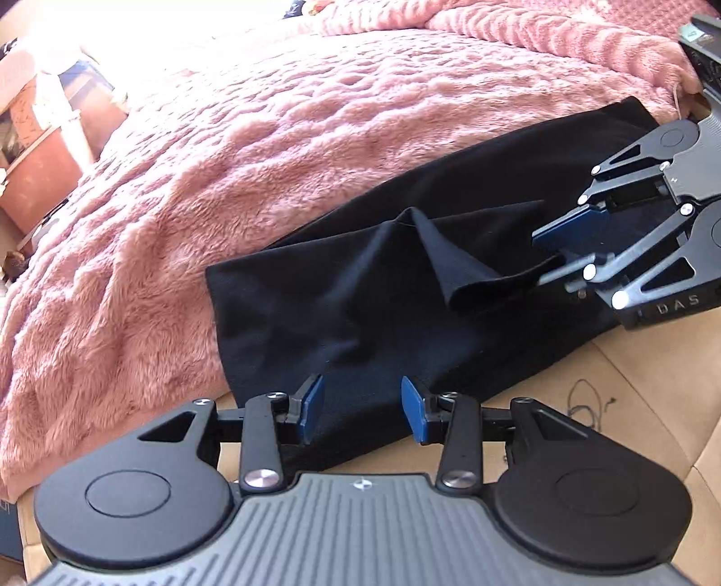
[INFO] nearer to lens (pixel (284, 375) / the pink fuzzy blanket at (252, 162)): Pixel (284, 375).
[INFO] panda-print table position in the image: Not in this picture.
